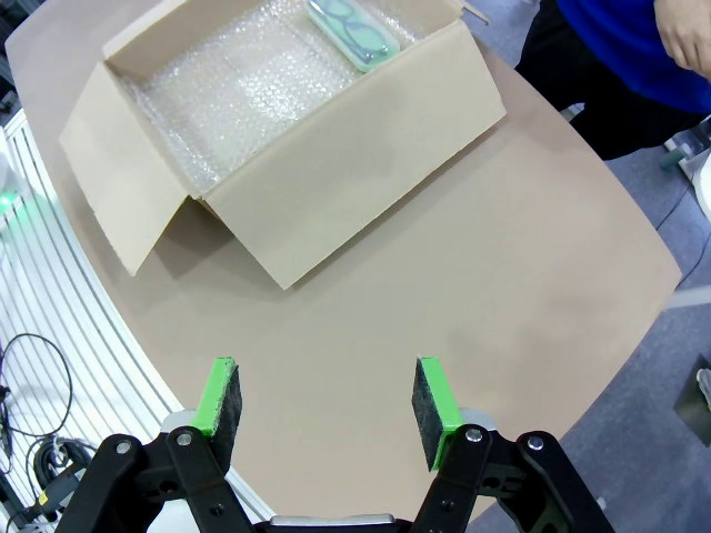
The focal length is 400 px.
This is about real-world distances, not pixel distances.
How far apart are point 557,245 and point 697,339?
4.984ft

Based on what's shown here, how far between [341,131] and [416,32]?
0.730 ft

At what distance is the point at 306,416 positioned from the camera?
413 mm

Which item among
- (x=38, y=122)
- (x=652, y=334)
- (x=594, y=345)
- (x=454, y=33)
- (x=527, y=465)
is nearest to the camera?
(x=527, y=465)

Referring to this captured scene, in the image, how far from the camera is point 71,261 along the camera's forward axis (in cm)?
58.1

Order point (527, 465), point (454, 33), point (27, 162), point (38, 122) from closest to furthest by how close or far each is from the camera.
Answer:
point (527, 465) < point (454, 33) < point (38, 122) < point (27, 162)

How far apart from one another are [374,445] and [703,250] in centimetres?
184.2

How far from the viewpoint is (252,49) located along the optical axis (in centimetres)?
47.0

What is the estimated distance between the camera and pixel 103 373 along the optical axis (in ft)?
1.83

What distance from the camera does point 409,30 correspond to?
464mm

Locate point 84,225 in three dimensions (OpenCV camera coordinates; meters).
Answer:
(-0.360, -0.064, 0.446)

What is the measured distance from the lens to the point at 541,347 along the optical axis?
1.387 feet

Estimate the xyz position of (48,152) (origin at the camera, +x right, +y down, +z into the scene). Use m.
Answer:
(-0.470, -0.186, 0.464)

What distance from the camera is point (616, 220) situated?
17.63 inches

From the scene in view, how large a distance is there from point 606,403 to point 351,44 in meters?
1.45

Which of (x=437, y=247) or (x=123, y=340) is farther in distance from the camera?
(x=123, y=340)

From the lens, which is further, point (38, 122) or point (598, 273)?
point (38, 122)

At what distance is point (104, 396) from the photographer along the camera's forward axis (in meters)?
0.55

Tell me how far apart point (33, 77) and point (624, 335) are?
1.02m

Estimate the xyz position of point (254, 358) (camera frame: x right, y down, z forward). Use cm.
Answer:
(-11.0, 9.1, 42.2)

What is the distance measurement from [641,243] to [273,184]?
47.0cm

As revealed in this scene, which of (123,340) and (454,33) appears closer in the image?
(454,33)

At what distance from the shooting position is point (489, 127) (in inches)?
17.13
